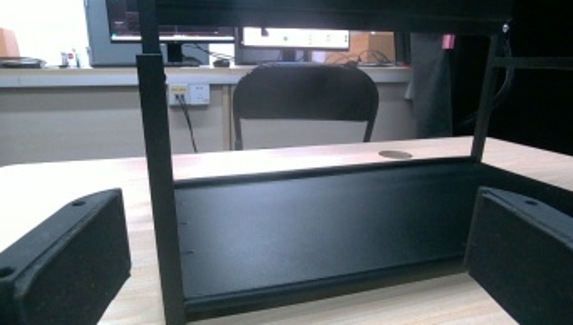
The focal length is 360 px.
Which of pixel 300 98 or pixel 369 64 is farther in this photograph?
pixel 369 64

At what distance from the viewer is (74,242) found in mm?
77

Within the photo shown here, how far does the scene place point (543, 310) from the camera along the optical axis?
0.238ft

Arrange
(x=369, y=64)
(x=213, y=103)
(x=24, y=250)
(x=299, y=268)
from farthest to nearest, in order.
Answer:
(x=369, y=64)
(x=213, y=103)
(x=299, y=268)
(x=24, y=250)

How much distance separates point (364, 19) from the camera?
0.344 metres

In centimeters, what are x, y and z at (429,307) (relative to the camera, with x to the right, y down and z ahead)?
(9.2, 9.4, 23.7)

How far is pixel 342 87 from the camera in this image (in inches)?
45.09

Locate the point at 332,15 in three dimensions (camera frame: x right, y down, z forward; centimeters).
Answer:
(4.0, -13.1, 33.5)

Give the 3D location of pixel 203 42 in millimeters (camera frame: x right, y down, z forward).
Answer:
(-426, -610, 1858)

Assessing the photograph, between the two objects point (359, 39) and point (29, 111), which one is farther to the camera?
point (359, 39)

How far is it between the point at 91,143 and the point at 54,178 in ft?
3.525

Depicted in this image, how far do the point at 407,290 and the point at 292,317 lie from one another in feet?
0.283

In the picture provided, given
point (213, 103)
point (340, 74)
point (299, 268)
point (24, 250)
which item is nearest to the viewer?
point (24, 250)

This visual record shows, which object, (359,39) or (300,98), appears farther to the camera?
(359,39)

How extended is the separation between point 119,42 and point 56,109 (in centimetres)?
51.9

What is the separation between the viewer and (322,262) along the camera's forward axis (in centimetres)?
26.4

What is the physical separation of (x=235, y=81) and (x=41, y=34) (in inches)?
108.99

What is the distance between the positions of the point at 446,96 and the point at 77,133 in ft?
5.108

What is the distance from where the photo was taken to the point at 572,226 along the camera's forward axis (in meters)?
0.073

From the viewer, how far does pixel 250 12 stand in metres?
0.316

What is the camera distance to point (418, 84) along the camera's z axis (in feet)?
5.592

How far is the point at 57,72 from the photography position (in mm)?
1338

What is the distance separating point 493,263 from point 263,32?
1953 mm
